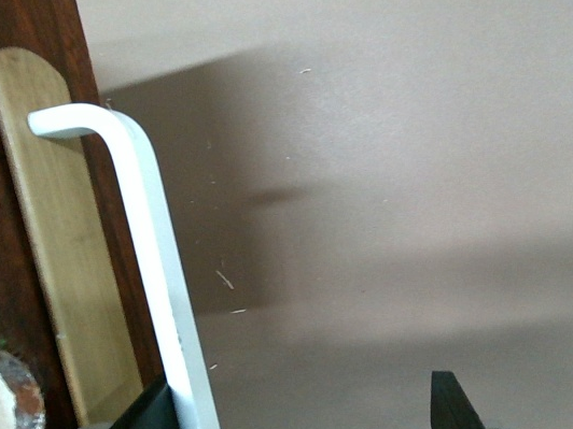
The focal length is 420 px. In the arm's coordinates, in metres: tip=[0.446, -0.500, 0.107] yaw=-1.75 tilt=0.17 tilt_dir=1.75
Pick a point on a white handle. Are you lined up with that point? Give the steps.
White handle: at (77, 119)
Going straight down, the gripper lands at: (347, 292)
Gap right in the image ≈ -0.066 m
Gap up in the image ≈ 0.101 m
Image right, in the arm's axes = (cos(yaw), sin(yaw)) = (cos(-1.75), sin(-1.75)) = (-0.178, -0.984)
Image up, in the arm's axes = (-sin(yaw), cos(yaw)) = (0.984, -0.178)
Move = gap right × image right + gap up × image up = -0.066 × (-0.178, -0.984) + 0.101 × (0.984, -0.178) = (0.111, 0.047) m
Target = tip + move = (0.446, -0.500) + (0.111, 0.047) = (0.557, -0.453) m
Length of the move = √(0.111² + 0.047²) = 0.121 m
Lined up (within 0.02 m)? 0.121 ≥ 0.02, so no
